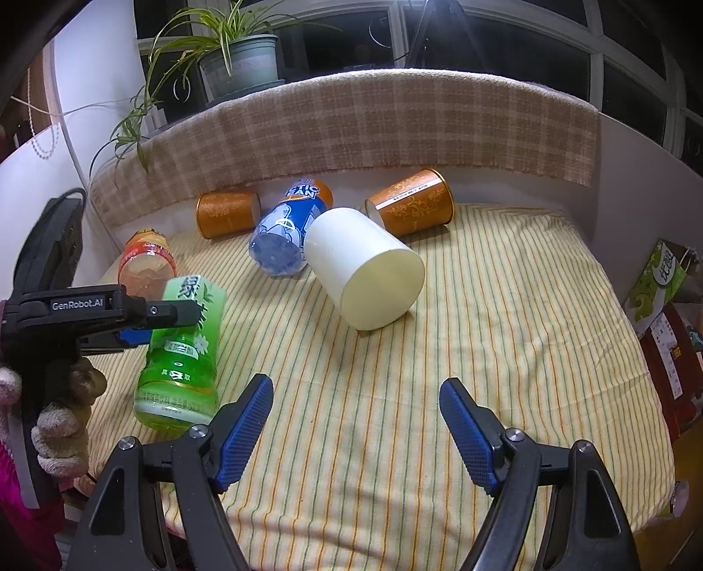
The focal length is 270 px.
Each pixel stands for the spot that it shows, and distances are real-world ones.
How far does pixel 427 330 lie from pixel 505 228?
187mm

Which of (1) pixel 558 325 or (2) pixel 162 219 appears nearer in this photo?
(1) pixel 558 325

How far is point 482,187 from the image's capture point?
1.068 feet

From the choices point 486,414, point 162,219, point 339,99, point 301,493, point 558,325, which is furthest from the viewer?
point 162,219

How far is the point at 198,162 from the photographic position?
12.76 inches

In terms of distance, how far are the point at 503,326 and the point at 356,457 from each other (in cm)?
15.9

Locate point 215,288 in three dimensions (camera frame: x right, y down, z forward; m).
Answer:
(-0.116, -0.014, 0.208)

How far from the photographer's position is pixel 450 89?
229 mm

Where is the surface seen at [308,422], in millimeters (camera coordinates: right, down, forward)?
(-32, 84, 178)

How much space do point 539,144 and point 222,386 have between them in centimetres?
46.3

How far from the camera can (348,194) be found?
36.1 centimetres

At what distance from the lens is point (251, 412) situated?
0.090 m

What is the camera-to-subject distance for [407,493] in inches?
5.40

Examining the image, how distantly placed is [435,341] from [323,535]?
0.167m

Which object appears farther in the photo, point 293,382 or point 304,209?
point 304,209

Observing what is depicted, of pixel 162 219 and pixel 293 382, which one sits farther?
pixel 162 219

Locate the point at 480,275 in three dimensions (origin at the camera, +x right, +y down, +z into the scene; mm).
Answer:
(129, -29, 251)

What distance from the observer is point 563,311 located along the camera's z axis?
0.205m

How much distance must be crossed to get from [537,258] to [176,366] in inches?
13.97

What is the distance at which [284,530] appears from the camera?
12.3 cm

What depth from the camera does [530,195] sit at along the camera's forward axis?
0.317 meters

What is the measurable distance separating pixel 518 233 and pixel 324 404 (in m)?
0.290

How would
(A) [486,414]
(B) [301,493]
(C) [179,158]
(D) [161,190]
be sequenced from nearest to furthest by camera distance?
(A) [486,414] < (B) [301,493] < (C) [179,158] < (D) [161,190]
